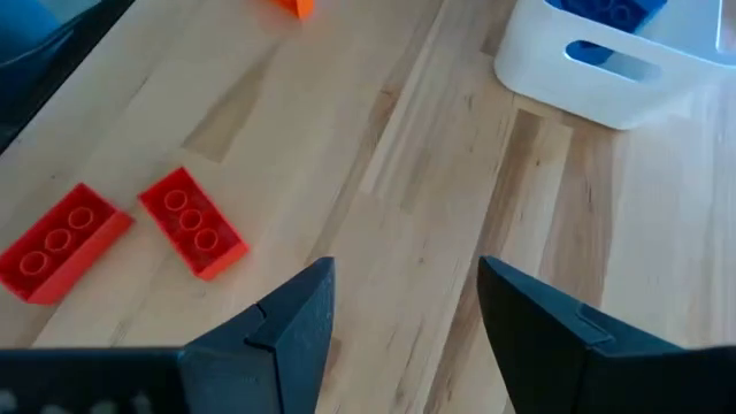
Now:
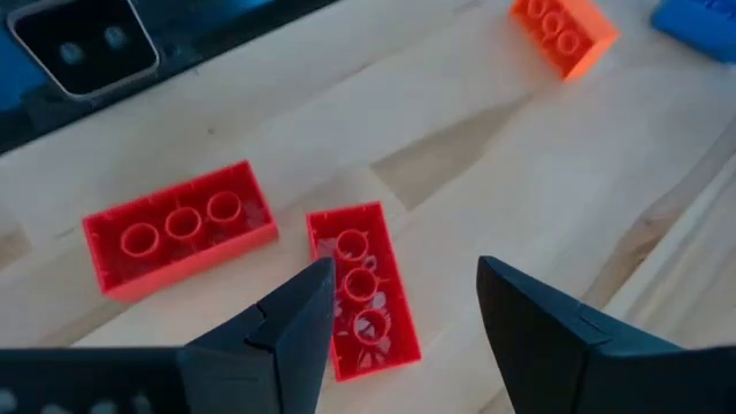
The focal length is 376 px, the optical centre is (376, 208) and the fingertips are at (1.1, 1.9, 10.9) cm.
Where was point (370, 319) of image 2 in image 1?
[204, 236]
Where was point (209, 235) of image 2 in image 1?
[79, 239]
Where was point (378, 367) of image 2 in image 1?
[220, 261]
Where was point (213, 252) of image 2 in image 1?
[87, 248]
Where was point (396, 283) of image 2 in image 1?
[214, 210]
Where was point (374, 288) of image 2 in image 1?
[200, 218]
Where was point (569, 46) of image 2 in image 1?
out of view
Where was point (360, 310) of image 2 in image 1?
[195, 234]
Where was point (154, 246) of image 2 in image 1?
[45, 262]
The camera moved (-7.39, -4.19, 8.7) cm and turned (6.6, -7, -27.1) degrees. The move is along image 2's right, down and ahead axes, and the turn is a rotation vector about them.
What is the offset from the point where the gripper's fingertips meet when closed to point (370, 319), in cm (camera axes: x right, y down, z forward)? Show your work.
Match in image 1: (204, 236)
Lens distortion: small
With the camera's turn undone = (204, 236) rotated by (-6.6, 7, 27.1) degrees = (251, 208)
Disparity in x = 251 - 370 = -119 px
Pixels from centre = 251 - 376 = -125 px
Depth = (focal length * move right - pixels from centre * move ahead) / disparity = (376 * (-7.39) - (-125) * 8.7) / (-119) = (-2778.64 - (-1087.5)) / (-119) = -1691.14 / (-119) = 14.2 cm
Right of the camera = (x - centre x) * depth / focal length = (370 - 376) * 14.2 / 376 = -0.2 cm
Down from the camera = (y - centre y) * depth / focal length = (319 - 208) * 14.2 / 376 = 4.2 cm
Offset = (right, down, depth) - fingertips = (-0.2, 4.2, 14.2) - (1.1, 1.9, 10.9) = (-1.3, 2.3, 3.3) cm
Would closing now pinch that exact spot? no
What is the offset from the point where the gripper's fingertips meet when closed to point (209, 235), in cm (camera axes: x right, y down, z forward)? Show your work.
Match in image 1: (79, 239)
Lens distortion: small
With the camera's turn undone = (79, 239) rotated by (-6.6, 7, 27.1) degrees = (154, 159)
Disparity in y = 159 - 235 = -76 px
Pixels from centre = 159 - 208 = -49 px
Depth = (focal length * move down - pixels from centre * move ahead) / disparity = (376 * (-4.19) - (-49) * 8.7) / (-76) = (-1575.44 - (-426.3)) / (-76) = -1149.14 / (-76) = 15.1 cm
Right of the camera = (x - centre x) * depth / focal length = (209 - 376) * 15.1 / 376 = -6.7 cm
Down from the camera = (y - centre y) * depth / focal length = (235 - 208) * 15.1 / 376 = 1.1 cm
Offset = (right, down, depth) - fingertips = (-6.7, 1.1, 15.1) - (1.1, 1.9, 10.9) = (-7.8, -0.8, 4.2) cm
Would closing now pinch that exact spot? no
